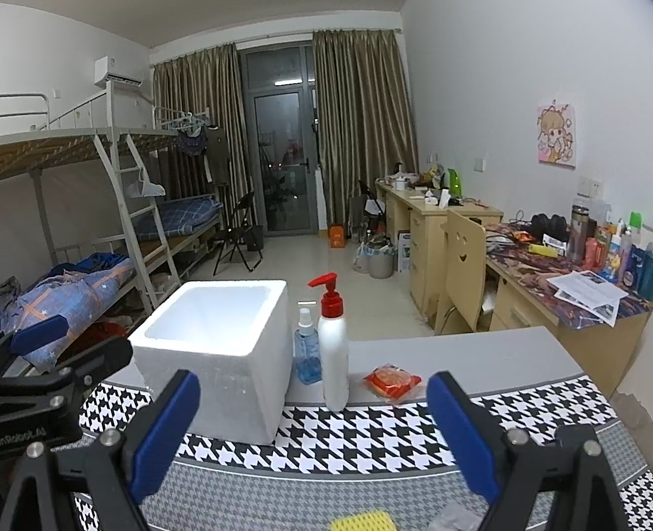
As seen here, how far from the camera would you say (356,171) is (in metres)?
3.639

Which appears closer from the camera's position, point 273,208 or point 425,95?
point 425,95

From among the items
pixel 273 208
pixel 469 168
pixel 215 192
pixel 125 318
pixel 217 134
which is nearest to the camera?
pixel 125 318

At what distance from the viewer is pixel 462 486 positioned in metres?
0.260

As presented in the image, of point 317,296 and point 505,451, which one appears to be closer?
point 505,451

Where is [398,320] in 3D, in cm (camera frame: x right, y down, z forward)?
(49.3, 36.9, 201.8)

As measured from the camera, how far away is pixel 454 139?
7.714 ft

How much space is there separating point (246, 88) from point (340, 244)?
2.426 metres

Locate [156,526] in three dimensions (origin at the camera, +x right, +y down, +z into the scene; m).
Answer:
(-0.193, 0.296, 0.208)

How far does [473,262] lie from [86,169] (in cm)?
326.9

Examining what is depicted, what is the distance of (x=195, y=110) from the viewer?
3328 mm

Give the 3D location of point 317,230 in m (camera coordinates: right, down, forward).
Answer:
(-0.118, -0.478, 4.093)

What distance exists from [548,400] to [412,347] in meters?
0.274

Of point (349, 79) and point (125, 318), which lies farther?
point (349, 79)

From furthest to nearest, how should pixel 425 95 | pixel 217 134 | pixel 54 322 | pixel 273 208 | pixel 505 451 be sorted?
pixel 273 208 → pixel 217 134 → pixel 425 95 → pixel 54 322 → pixel 505 451

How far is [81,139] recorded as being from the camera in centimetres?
132.8

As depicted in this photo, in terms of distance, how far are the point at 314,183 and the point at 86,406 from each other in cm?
377.8

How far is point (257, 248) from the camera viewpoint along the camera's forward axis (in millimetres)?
3454

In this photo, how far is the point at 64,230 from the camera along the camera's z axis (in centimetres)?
194.3

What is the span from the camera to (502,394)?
1.280 ft

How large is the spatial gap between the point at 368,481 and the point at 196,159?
404.5cm

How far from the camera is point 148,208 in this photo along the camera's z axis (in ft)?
5.890

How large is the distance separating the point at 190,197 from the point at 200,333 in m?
3.766
